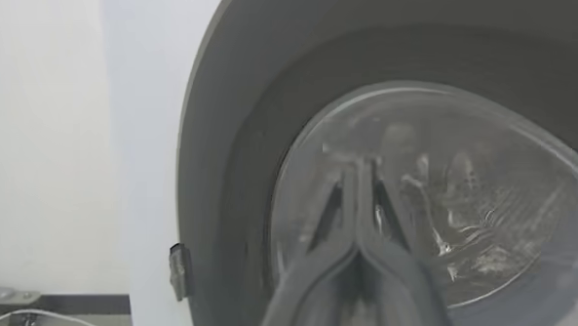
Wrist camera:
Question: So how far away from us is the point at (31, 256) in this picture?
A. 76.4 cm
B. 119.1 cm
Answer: B. 119.1 cm

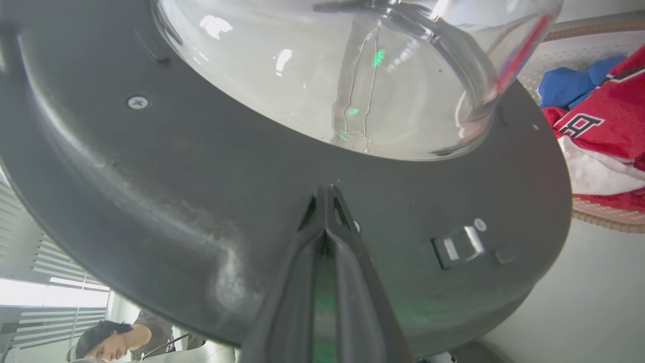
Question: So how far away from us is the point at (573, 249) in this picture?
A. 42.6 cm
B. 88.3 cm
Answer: A. 42.6 cm

